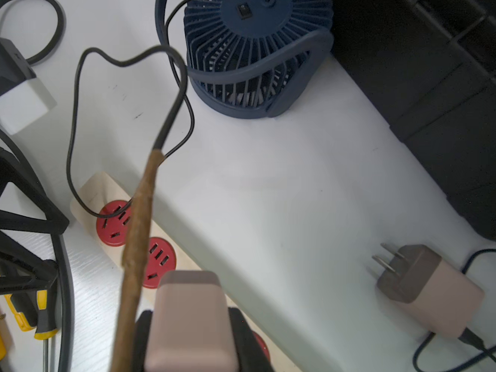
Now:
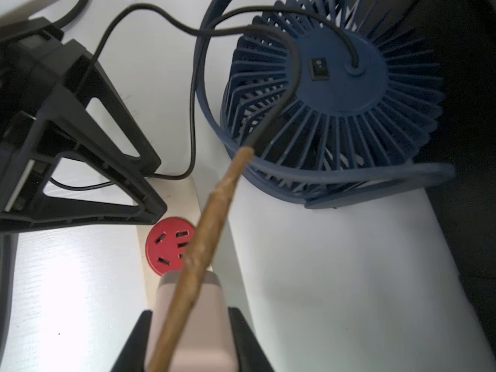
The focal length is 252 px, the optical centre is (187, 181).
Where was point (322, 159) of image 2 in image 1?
[259, 64]
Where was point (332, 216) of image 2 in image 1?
[290, 118]
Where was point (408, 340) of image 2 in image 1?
[366, 183]
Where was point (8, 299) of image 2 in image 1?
[64, 256]
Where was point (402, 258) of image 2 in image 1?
[348, 130]
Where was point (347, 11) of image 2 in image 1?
out of view
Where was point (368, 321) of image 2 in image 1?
[334, 180]
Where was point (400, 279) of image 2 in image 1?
[350, 144]
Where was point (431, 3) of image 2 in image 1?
out of view
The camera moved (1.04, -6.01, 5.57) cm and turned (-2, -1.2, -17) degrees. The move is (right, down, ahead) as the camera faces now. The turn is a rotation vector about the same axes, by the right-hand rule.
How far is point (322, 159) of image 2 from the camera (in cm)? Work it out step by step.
Same point in image 1: (259, 64)
Lens distortion: small, but non-square pixels can throw off triangulation
Depth ≈ 13.8 cm
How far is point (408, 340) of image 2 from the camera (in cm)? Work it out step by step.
Same point in image 1: (366, 183)
Lens distortion: small, but non-square pixels can throw off triangulation
Depth ≈ 17.4 cm
